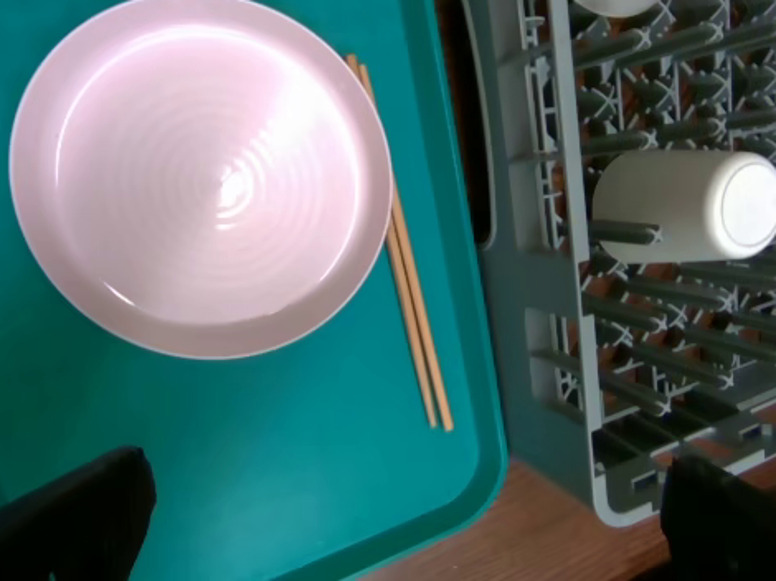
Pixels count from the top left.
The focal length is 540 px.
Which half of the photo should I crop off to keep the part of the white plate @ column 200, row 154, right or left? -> right
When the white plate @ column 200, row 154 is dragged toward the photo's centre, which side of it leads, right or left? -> right
